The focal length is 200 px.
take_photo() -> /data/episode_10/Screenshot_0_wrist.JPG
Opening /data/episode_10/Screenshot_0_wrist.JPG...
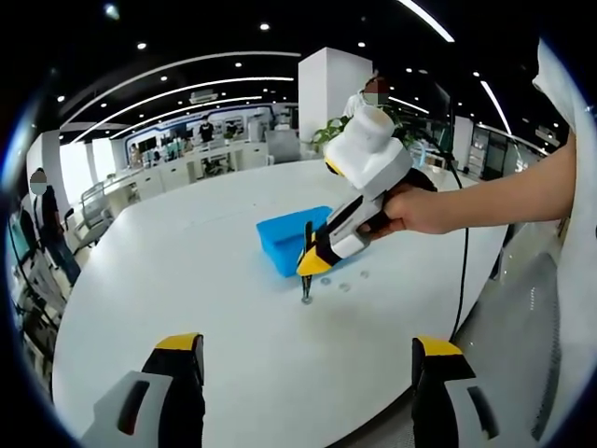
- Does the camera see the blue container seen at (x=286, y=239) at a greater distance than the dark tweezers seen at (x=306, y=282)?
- Yes
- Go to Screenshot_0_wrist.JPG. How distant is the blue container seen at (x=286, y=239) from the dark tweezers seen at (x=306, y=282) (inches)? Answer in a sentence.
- The direct distance between the dark tweezers seen at (x=306, y=282) and the blue container seen at (x=286, y=239) works out to 6.6 inches.
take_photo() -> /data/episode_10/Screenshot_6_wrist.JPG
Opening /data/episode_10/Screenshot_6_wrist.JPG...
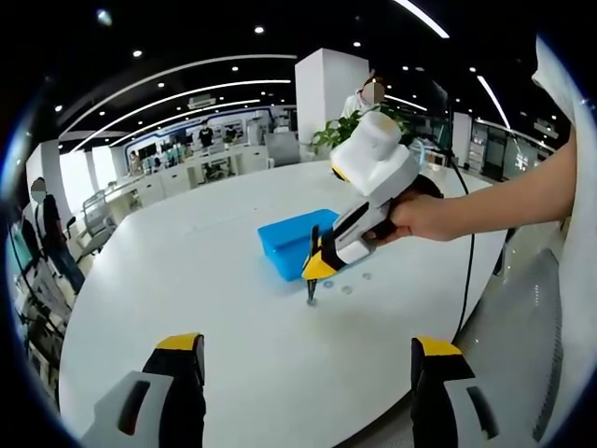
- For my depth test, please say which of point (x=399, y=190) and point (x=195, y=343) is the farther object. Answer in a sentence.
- Of the pair point (x=399, y=190) and point (x=195, y=343), the one farther out is point (x=399, y=190).
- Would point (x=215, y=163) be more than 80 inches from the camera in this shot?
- Yes
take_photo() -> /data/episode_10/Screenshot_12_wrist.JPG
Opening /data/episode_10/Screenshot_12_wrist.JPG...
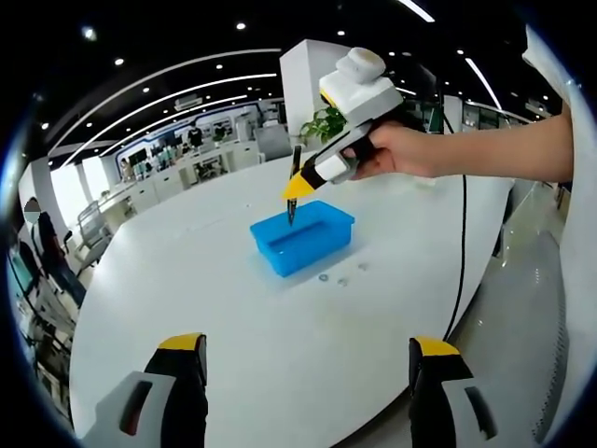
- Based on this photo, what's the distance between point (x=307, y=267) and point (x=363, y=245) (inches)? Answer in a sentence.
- The real-world distance between point (x=307, y=267) and point (x=363, y=245) is approximately 4.7 inches.
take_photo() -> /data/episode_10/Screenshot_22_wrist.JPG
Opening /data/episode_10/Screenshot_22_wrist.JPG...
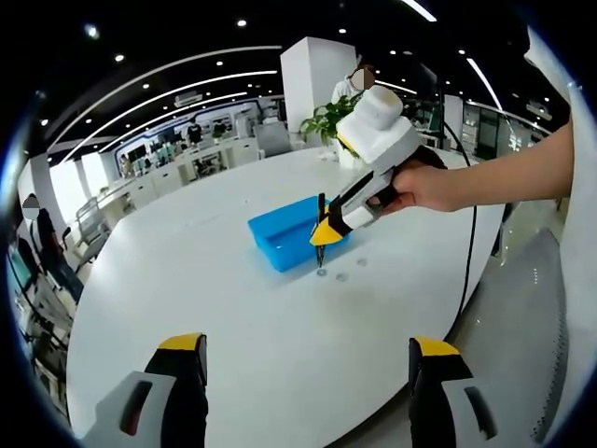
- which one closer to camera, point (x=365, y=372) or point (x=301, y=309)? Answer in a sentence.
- Out of point (x=365, y=372) and point (x=301, y=309), closest to the camera is point (x=365, y=372).
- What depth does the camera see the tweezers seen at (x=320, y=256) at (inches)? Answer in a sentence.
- The tweezers seen at (x=320, y=256) is at a depth of 11.3 inches.
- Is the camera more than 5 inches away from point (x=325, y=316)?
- Yes
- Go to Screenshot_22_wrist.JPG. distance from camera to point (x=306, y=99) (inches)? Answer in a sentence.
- From where the picture was taken, point (x=306, y=99) is about 92.6 inches away.
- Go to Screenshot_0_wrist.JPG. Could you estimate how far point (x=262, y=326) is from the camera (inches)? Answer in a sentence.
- Point (x=262, y=326) appears at a camera distance of 9.8 inches.
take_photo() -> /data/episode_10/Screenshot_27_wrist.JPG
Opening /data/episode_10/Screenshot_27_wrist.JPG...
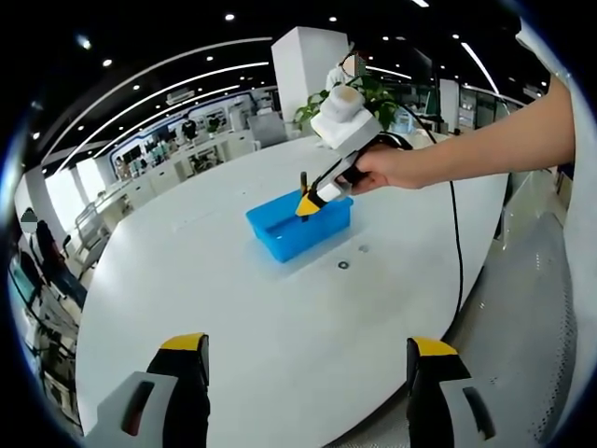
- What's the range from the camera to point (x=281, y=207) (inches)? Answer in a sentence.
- In this image, the depth of point (x=281, y=207) is roughly 15.6 inches.
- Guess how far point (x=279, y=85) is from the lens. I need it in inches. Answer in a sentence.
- Point (x=279, y=85) lies at roughly 98.5 inches from the camera.
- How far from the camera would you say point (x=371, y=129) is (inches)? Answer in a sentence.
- The depth of point (x=371, y=129) is 7.6 inches.
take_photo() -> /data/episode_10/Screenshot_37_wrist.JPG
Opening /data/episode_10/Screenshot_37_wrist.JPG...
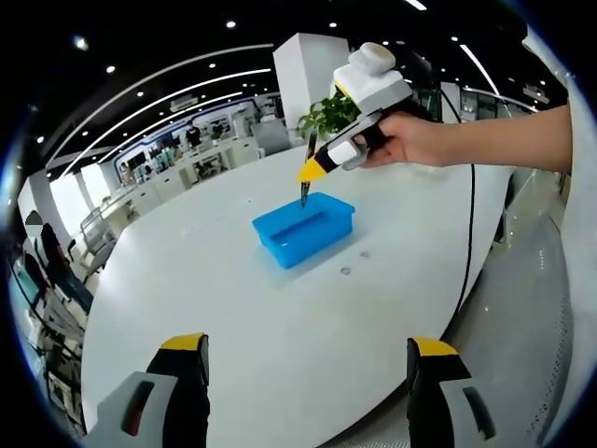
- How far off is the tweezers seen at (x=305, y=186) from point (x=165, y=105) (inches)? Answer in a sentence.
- Between point (x=165, y=105) and the tweezers seen at (x=305, y=186), the distance is 211.7 inches.
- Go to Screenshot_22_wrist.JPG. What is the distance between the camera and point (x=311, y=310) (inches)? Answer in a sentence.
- In camera coordinates, point (x=311, y=310) has a depth of 10.3 inches.
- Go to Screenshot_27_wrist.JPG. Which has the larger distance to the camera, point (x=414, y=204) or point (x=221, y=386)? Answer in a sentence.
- Comparing how far point (x=414, y=204) and point (x=221, y=386) are from the camera, the farther is point (x=414, y=204).
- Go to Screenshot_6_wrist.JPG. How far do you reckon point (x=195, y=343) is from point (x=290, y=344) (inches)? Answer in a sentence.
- distance from point (x=195, y=343) to point (x=290, y=344) is roughly 6.9 inches
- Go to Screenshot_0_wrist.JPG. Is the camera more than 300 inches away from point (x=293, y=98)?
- No
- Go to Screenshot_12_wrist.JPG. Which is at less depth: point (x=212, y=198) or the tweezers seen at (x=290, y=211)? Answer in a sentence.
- Between the tweezers seen at (x=290, y=211) and point (x=212, y=198), the nearer to the camera turns out to be the tweezers seen at (x=290, y=211).
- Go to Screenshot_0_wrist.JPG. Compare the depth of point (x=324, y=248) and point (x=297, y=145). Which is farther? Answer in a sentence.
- From the camera's viewpoint, the farther of point (x=324, y=248) and point (x=297, y=145) is point (x=297, y=145).
